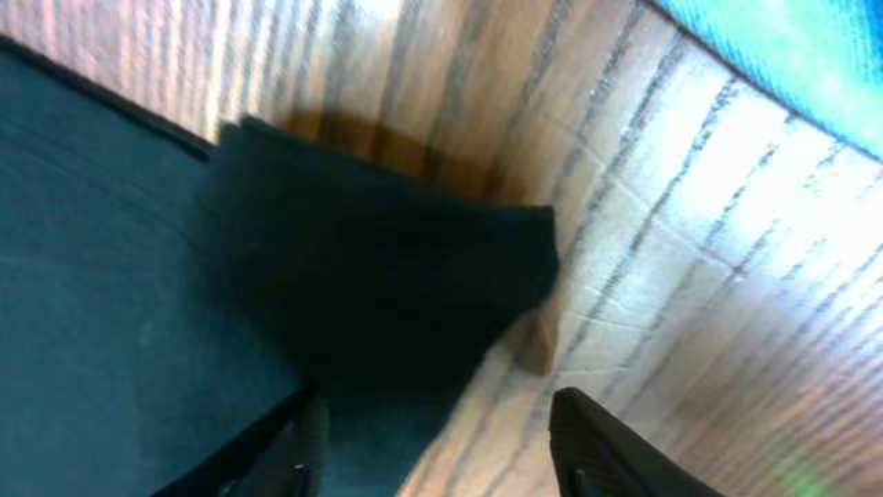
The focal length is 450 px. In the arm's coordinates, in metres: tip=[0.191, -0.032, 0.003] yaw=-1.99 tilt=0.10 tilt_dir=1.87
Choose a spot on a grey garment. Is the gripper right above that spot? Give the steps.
Grey garment: pixel (140, 373)
Spot straight below the gripper: (440, 377)
Offset right in the picture ≈ -0.081 m
Offset up in the picture ≈ -0.011 m
Picture right, in the arm's axes = (cos(yaw), sin(yaw)) = (cos(-1.99), sin(-1.99)) = (-0.407, -0.913)
Picture up, in the arm's axes = (-sin(yaw), cos(yaw)) = (0.913, -0.407)
Move = offset right * picture right + offset up * picture up = -0.081 * (-0.407, -0.913) + (-0.011) * (0.913, -0.407) = (0.023, 0.078) m
Target = tip + move = (0.191, -0.032) + (0.023, 0.078) = (0.214, 0.046) m
Length of the move = sqrt(0.023^2 + 0.078^2) = 0.081 m
Lined up (within 0.02 m)? 0.081 >= 0.02, so no
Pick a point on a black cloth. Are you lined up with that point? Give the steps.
Black cloth: pixel (268, 269)
Spot straight below the gripper: (440, 377)
Offset right in the picture ≈ -0.037 m
Offset up in the picture ≈ 0.026 m
Picture right, in the arm's axes = (cos(yaw), sin(yaw)) = (cos(-1.99), sin(-1.99)) = (-0.407, -0.913)
Picture up, in the arm's axes = (-sin(yaw), cos(yaw)) = (0.913, -0.407)
Move = offset right * picture right + offset up * picture up = -0.037 * (-0.407, -0.913) + 0.026 * (0.913, -0.407) = (0.039, 0.023) m
Target = tip + move = (0.191, -0.032) + (0.039, 0.023) = (0.230, -0.009) m
Length of the move = sqrt(0.039^2 + 0.023^2) = 0.045 m
Lined up (within 0.02 m)? 0.045 >= 0.02, so no
